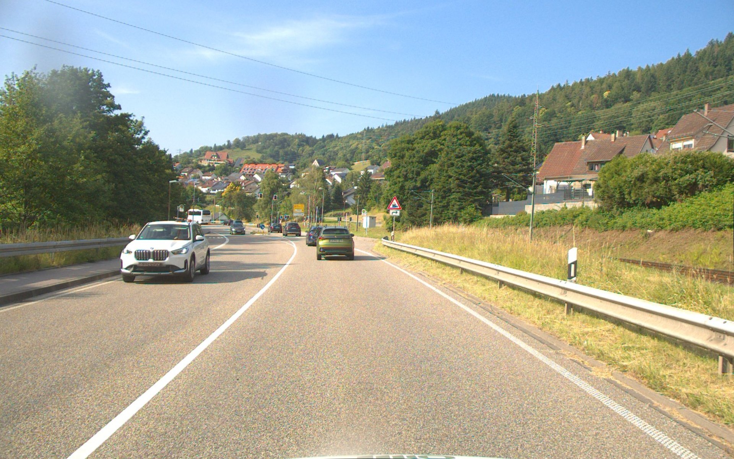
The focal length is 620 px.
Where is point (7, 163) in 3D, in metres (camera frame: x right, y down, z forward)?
(-16.42, -2.65, 27.71)

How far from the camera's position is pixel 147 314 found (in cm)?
1064

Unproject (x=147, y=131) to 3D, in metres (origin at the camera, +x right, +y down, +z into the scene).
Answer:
(-23.46, -9.41, 64.21)

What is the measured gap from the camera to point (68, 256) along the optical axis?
64.6 feet

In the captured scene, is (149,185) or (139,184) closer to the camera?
(139,184)

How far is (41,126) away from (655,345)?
98.2 feet

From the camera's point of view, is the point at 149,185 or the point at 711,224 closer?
the point at 711,224

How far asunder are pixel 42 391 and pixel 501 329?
620cm

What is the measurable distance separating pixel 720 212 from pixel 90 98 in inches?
1925

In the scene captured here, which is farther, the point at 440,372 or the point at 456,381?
the point at 440,372

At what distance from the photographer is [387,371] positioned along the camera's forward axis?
669 cm

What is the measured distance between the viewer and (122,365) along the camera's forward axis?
21.9 feet

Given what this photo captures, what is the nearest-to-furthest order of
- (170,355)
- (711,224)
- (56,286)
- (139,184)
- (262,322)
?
(170,355) → (262,322) → (56,286) → (711,224) → (139,184)

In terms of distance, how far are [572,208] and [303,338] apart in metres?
62.7

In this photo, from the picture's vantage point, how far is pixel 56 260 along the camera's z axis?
18.6 meters

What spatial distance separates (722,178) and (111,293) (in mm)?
48564

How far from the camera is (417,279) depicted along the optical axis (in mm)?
18231

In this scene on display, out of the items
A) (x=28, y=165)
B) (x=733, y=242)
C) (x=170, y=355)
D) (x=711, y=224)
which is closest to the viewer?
(x=170, y=355)

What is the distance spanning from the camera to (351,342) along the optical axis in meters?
8.26

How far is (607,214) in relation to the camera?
58423 millimetres

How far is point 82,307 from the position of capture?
460 inches

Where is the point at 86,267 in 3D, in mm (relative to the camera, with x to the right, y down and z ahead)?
(-8977, 1252, 19359)

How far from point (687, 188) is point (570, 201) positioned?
21.3m
